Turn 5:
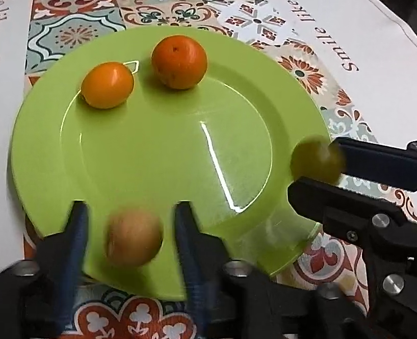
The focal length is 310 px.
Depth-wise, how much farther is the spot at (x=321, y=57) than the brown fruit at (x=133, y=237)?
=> about 20.3 cm
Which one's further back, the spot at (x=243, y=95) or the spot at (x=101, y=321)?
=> the spot at (x=243, y=95)
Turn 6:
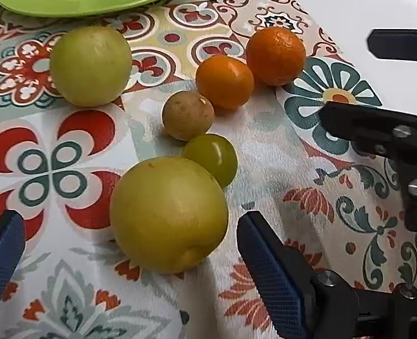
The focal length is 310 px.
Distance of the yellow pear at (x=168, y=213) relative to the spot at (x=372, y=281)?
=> about 12.7 cm
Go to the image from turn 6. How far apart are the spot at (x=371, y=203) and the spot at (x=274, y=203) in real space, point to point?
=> about 6.7 cm
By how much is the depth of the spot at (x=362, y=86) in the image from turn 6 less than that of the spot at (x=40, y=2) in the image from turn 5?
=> 6.1 cm
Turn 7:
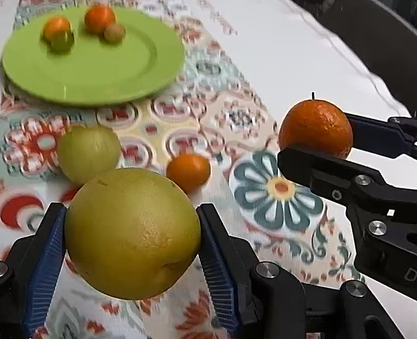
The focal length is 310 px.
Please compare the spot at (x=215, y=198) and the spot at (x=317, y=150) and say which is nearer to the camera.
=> the spot at (x=317, y=150)
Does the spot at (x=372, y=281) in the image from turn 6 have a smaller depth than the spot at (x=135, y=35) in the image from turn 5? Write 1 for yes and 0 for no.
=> 1
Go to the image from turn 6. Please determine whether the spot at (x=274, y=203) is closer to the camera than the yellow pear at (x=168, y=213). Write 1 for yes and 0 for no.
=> 0
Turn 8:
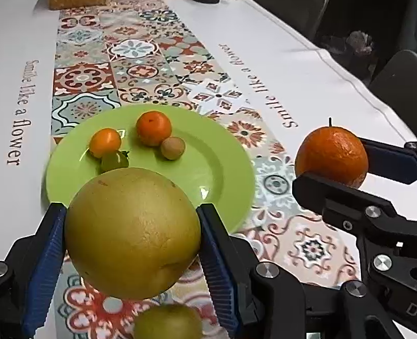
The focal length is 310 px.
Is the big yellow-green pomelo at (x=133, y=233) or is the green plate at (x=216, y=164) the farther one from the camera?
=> the green plate
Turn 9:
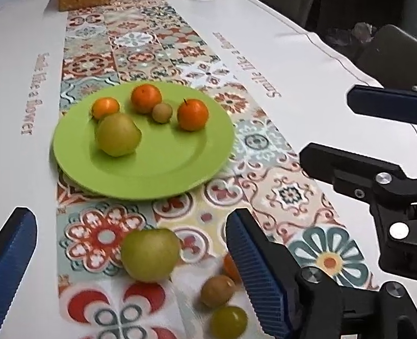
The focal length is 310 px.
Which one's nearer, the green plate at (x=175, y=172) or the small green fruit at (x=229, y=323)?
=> the small green fruit
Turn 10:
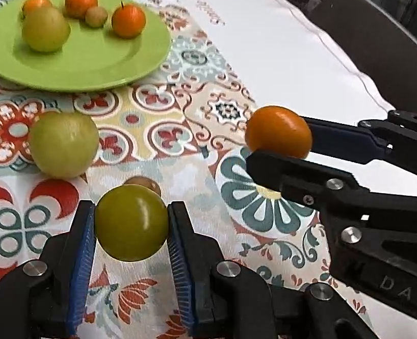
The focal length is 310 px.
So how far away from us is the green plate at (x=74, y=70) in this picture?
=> about 27.2 cm
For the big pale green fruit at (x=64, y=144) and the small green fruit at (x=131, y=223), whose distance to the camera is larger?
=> the big pale green fruit
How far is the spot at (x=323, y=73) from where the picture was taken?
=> about 44.2 cm
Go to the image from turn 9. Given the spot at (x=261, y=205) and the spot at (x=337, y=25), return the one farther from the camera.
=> the spot at (x=337, y=25)
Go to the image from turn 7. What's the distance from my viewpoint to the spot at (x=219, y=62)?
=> about 39.3 cm
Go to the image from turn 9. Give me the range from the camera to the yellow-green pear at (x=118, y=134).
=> about 32.3 cm
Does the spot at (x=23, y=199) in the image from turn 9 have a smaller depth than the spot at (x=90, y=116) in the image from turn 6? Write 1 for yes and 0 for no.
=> 0
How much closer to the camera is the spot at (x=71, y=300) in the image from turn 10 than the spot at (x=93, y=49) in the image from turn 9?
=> 49.0 cm
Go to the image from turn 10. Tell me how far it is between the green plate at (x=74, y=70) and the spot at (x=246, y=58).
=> about 22.2 cm
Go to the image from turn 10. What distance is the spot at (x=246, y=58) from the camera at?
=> about 39.1 cm
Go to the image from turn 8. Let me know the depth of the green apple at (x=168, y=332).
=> about 19.0 cm
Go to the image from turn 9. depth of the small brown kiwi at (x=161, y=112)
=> about 38.8 cm
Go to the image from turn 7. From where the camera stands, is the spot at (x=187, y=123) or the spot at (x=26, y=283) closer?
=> the spot at (x=26, y=283)
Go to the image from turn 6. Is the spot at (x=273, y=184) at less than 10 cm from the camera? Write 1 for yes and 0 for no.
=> 0
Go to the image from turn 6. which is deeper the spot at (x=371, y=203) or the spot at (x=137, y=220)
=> the spot at (x=371, y=203)
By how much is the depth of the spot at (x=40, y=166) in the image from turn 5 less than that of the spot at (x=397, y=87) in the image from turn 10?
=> 31.2 cm
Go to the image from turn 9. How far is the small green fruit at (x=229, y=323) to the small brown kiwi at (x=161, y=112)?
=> about 26.5 cm
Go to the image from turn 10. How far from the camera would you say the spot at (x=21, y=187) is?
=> about 19.3 cm
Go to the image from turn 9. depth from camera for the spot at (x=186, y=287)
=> about 25.8 cm
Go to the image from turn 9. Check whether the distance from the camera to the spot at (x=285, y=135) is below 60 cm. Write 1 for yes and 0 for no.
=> 1
